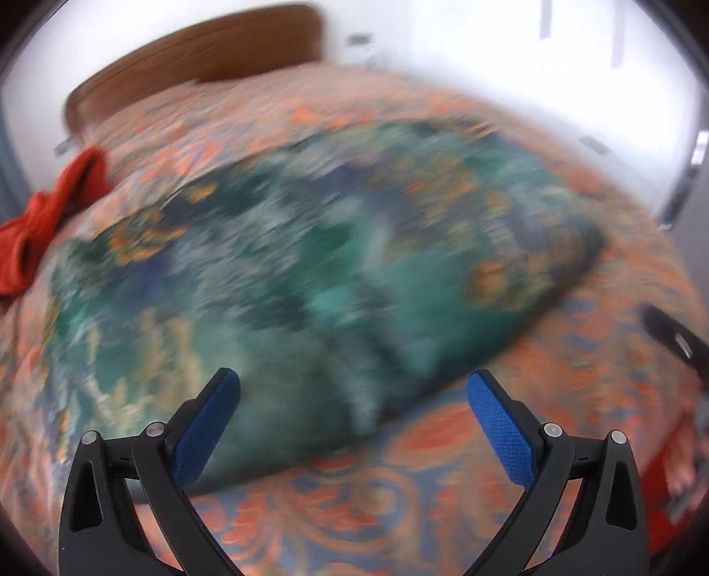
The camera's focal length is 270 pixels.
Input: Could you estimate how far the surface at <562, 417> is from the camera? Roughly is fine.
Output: 0.12 meters.
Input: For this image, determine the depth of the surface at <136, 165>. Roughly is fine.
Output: 0.43 meters.
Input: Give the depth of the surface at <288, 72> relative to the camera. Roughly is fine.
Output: 1.07 meters.
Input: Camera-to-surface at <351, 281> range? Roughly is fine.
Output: 0.15 meters.
